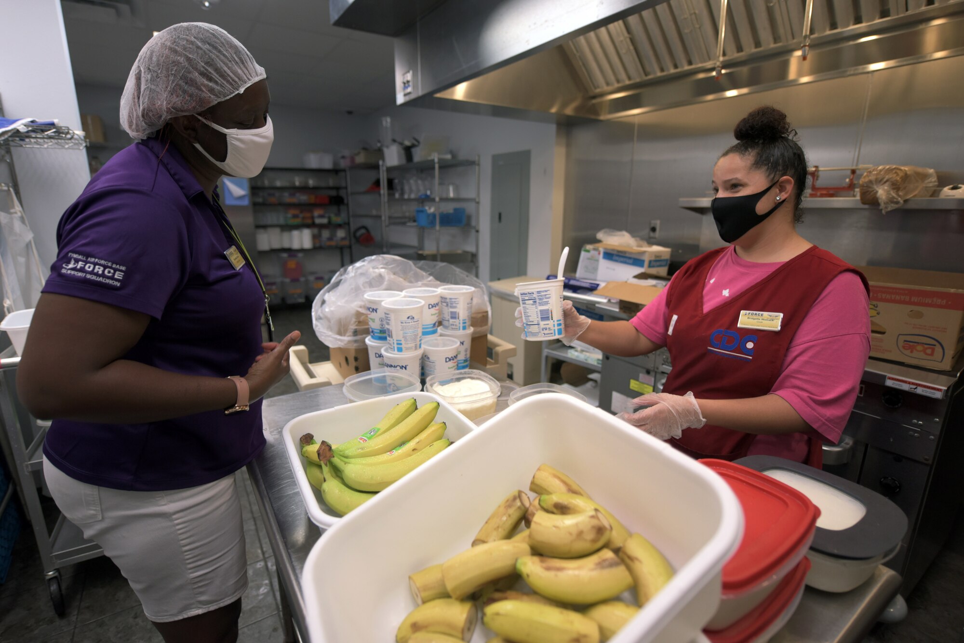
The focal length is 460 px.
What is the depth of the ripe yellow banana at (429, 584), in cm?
66.2
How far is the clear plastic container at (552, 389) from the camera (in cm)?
135.7
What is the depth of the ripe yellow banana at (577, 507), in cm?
67.1
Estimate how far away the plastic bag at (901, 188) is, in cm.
194.6
